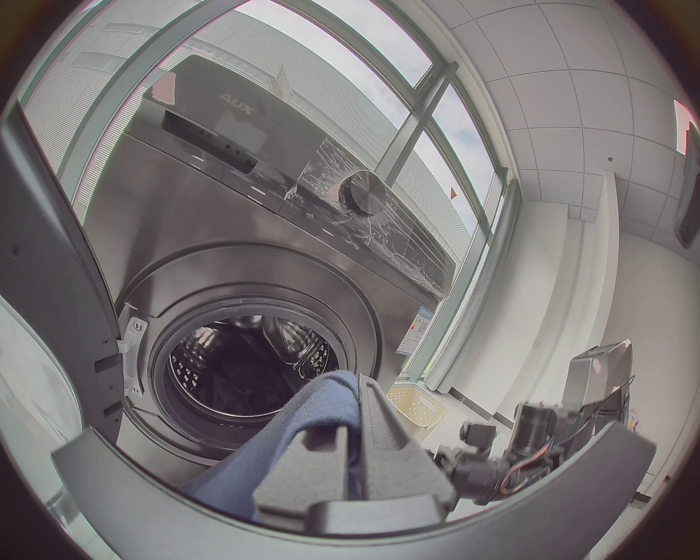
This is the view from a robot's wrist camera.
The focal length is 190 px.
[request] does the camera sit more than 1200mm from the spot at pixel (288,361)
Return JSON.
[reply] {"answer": false}
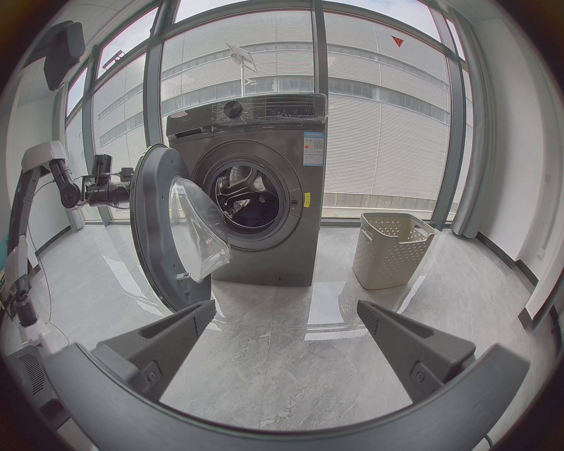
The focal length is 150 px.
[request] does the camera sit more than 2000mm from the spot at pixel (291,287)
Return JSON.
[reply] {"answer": false}
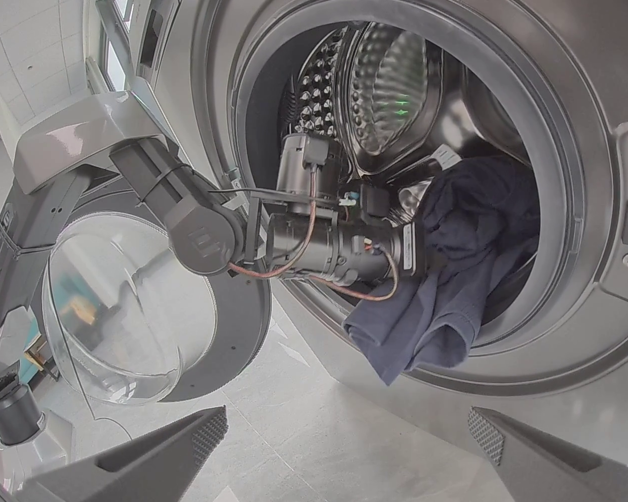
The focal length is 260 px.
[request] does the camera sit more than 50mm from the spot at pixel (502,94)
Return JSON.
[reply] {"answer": true}
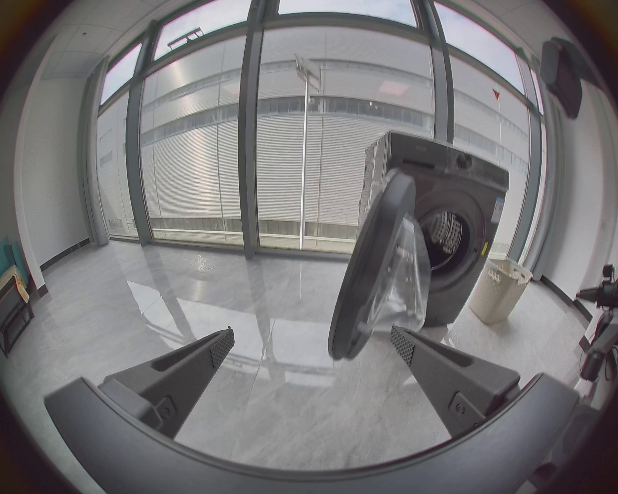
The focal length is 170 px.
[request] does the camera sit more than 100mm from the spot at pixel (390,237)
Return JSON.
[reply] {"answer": true}
